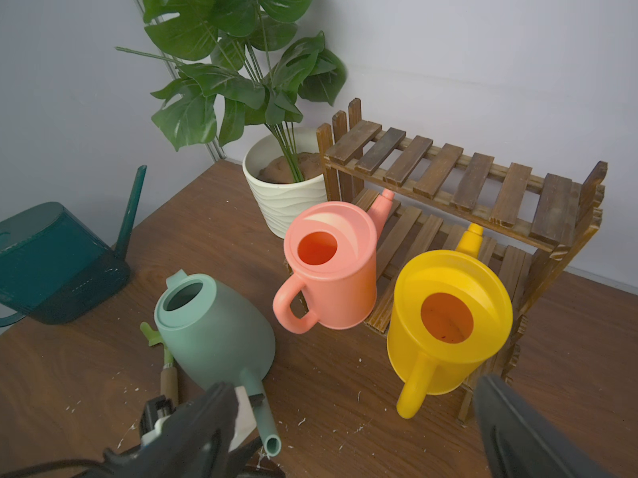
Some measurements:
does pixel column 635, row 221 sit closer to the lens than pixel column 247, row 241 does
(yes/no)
Yes.

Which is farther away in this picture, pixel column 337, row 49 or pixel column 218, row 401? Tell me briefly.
Pixel column 337, row 49 is further.

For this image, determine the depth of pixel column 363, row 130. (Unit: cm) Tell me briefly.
Somewhere near 38.0cm.

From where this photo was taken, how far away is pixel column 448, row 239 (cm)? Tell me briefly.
Estimated at 40.6cm.

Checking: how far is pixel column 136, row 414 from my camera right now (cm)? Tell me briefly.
It's 45.8cm away.

